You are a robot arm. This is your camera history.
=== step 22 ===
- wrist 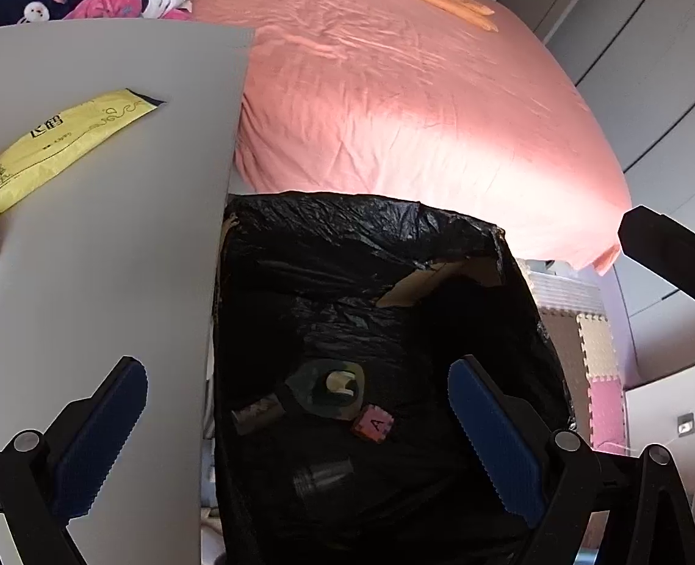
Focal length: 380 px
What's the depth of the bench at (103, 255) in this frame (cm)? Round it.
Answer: 17 centimeters.
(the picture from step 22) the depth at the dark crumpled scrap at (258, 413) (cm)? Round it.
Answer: 42 centimeters.
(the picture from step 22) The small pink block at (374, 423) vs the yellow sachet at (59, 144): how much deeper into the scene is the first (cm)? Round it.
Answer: 29 centimeters.
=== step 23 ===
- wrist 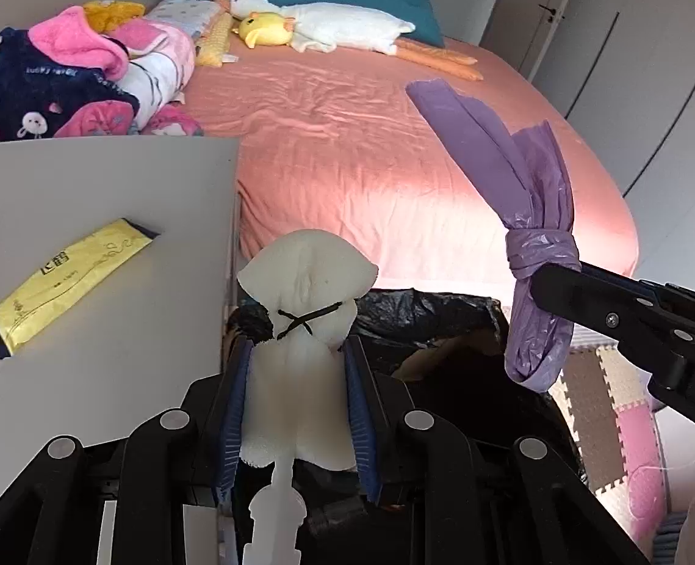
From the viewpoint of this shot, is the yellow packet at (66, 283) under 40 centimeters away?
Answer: Yes.
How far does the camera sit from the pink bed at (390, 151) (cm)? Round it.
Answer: 93 centimeters.
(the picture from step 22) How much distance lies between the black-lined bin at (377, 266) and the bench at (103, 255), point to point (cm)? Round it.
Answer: 32 centimeters.
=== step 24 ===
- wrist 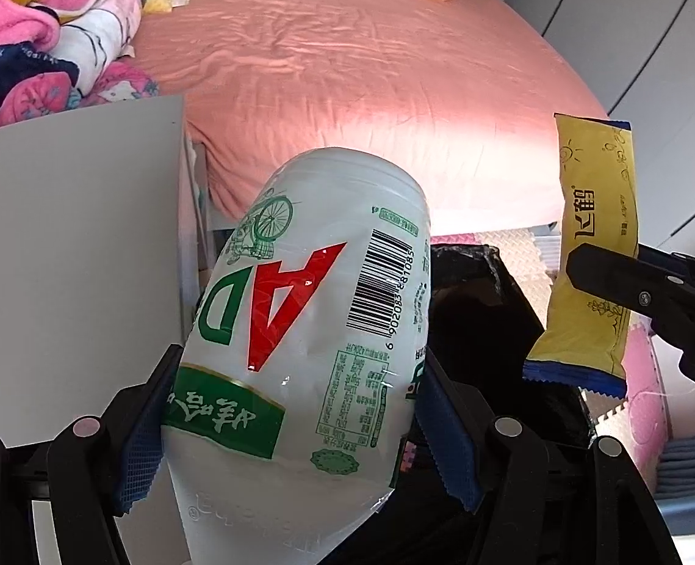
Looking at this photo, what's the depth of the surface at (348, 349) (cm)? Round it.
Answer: 9 centimeters.
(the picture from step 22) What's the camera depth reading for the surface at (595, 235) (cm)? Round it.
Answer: 120 centimeters.
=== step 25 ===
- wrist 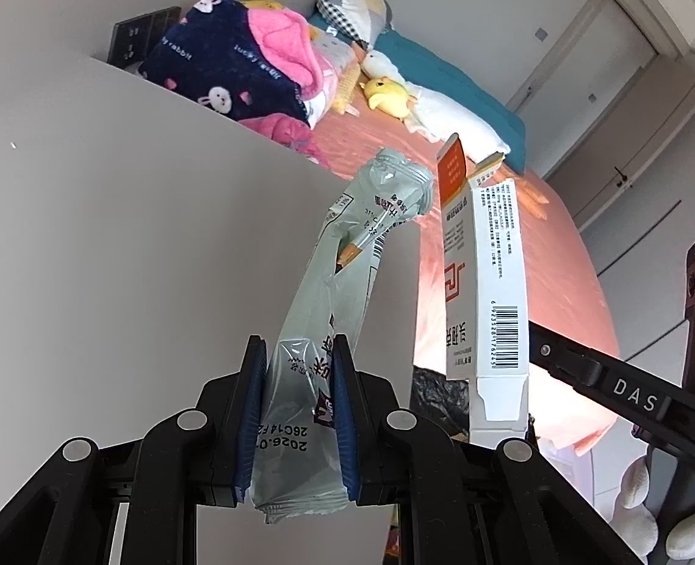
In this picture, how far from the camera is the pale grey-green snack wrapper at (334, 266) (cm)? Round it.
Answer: 13 centimeters.
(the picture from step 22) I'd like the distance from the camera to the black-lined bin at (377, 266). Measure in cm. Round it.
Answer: 44 centimeters.
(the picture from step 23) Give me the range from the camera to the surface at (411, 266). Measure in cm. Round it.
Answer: 102 centimeters.
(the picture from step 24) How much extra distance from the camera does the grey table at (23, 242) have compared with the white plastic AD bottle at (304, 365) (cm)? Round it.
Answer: 10 centimeters.
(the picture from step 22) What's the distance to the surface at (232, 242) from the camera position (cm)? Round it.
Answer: 33 centimeters.
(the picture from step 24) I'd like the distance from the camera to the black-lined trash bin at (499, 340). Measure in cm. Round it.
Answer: 40 centimeters.
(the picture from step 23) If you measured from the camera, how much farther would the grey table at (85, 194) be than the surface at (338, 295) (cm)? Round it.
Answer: 16 centimeters.
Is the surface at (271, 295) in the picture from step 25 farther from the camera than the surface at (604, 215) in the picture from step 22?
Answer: No.
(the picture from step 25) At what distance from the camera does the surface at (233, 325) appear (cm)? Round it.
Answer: 26 centimeters.
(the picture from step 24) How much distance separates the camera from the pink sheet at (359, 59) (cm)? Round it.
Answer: 85 centimeters.
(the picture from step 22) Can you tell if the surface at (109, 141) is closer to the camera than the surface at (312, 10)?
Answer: Yes.
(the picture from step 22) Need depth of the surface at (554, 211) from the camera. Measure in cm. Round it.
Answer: 106 centimeters.
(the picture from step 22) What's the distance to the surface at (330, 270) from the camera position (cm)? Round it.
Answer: 43 centimeters.
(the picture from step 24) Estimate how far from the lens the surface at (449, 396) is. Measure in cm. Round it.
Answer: 9 centimeters.
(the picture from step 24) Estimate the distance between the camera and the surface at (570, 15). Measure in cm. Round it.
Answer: 155 centimeters.
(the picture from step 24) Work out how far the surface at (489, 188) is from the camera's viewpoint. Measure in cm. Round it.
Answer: 100 centimeters.
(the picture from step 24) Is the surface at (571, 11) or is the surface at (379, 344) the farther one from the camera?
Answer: The surface at (571, 11).
